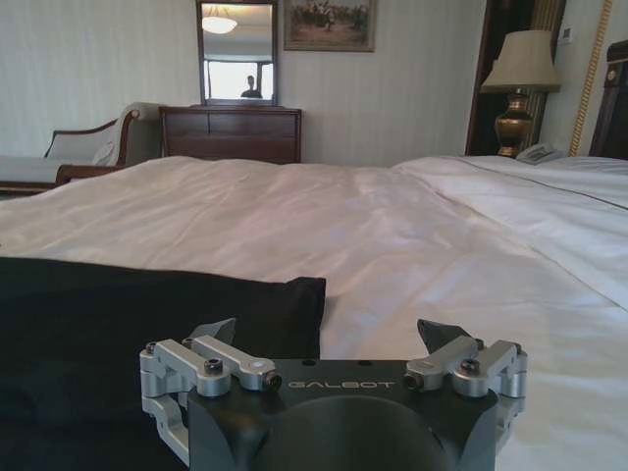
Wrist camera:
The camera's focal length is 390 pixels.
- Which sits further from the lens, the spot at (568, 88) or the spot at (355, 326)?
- The spot at (568, 88)
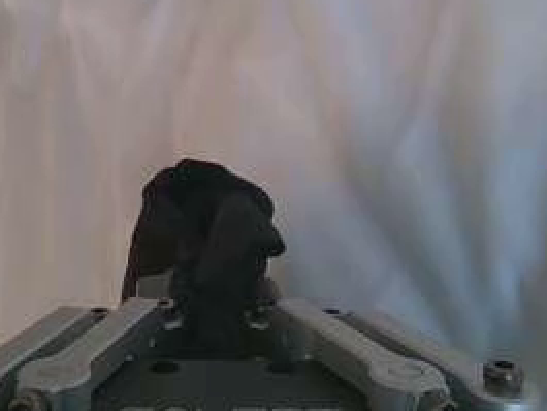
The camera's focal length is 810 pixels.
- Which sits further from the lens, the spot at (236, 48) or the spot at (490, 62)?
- The spot at (236, 48)
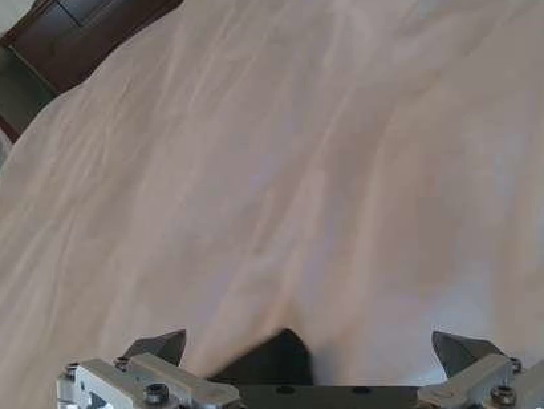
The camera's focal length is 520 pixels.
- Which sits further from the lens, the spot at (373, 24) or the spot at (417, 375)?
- The spot at (373, 24)
